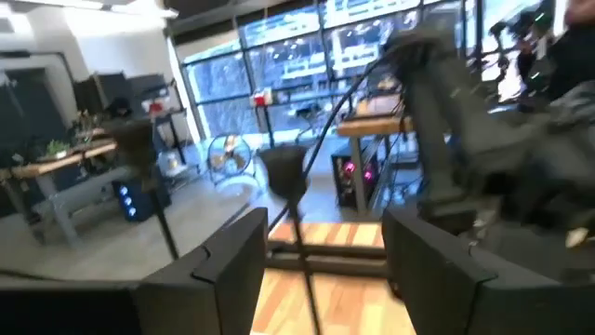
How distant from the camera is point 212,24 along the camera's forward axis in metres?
4.787

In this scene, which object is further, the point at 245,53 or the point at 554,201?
the point at 245,53

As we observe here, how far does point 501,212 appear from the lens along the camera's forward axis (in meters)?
0.230

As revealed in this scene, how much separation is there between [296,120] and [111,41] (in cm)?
294.2

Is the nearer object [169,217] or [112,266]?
[112,266]

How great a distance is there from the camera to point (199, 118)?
528.3 cm

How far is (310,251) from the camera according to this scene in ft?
2.162

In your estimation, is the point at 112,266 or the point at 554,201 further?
the point at 112,266

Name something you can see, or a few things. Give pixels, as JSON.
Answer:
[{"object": "black candle holder", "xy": [297, 201]}]

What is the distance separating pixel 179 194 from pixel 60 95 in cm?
189.2

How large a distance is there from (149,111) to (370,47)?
10.461 feet

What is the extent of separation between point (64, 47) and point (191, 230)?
10.187ft

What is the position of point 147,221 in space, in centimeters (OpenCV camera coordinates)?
(-175.4, 57.0, 345.3)

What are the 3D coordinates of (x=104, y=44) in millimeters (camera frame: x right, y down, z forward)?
(-2805, -1832, 4287)

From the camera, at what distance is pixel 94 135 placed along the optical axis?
11.311 feet

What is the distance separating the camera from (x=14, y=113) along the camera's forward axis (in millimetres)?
3303

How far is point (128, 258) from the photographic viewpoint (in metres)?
2.712

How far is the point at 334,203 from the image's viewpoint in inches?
111.68
